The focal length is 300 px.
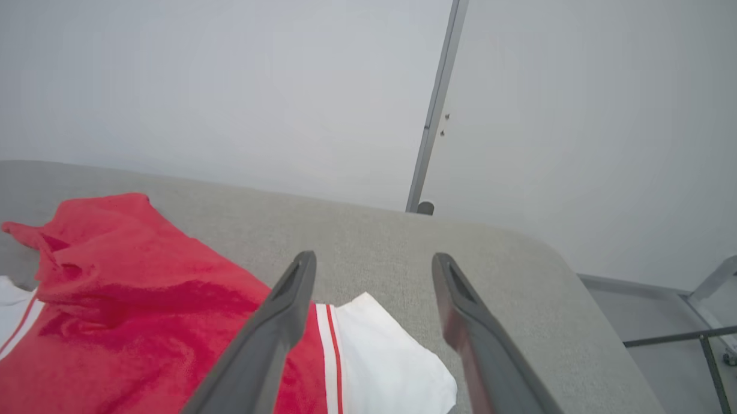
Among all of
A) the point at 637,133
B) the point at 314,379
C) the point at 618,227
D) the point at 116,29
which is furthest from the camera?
the point at 618,227

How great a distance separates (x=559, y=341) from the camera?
0.33m

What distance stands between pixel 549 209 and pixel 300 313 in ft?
2.84

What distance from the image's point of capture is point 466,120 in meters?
0.69

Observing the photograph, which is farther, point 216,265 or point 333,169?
point 333,169

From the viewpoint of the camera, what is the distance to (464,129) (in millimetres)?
698

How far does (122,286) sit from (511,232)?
0.53m

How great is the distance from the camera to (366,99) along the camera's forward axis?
606 millimetres

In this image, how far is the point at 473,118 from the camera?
683 millimetres

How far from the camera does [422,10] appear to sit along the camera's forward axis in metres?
0.52

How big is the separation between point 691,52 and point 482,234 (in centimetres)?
59.9

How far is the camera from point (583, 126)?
67.1cm

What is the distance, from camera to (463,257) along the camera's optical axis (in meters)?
0.42

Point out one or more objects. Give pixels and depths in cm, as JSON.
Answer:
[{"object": "garment", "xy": [135, 311], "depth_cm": 25.3}]

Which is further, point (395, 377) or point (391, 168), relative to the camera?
point (391, 168)

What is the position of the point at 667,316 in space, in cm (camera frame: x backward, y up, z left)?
(-92.2, -35.6, -97.4)

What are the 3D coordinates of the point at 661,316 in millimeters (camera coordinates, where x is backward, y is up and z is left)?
(-918, -353, -947)

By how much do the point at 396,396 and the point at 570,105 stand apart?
2.293ft
